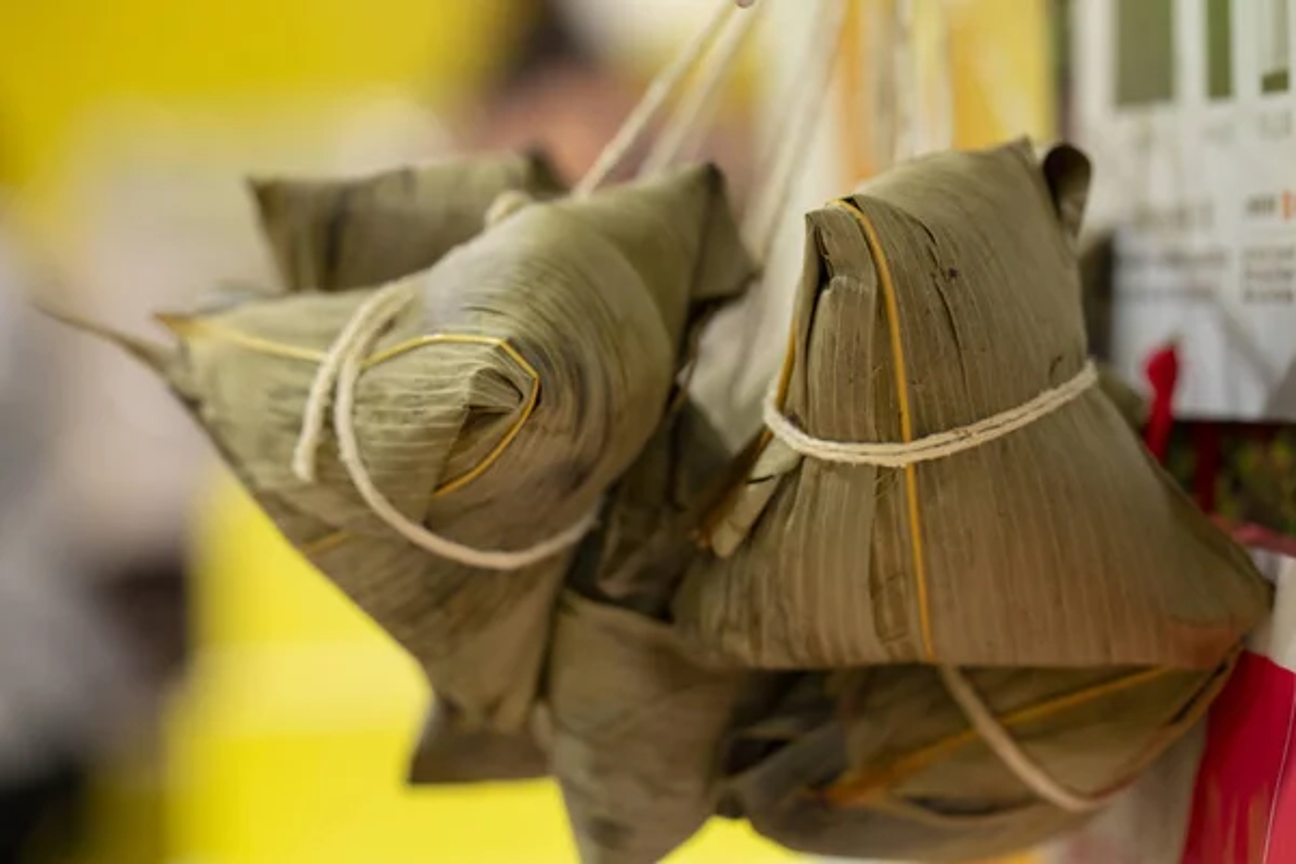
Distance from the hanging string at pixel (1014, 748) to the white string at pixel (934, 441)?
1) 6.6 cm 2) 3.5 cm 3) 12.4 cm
1) 6.6 cm
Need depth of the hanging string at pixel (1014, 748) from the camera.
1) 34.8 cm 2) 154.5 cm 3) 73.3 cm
1) 34.8 cm
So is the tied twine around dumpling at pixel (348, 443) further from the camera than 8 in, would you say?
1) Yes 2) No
1) Yes
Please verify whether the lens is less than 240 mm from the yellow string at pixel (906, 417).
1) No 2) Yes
1) No
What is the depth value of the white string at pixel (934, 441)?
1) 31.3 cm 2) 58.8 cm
1) 31.3 cm
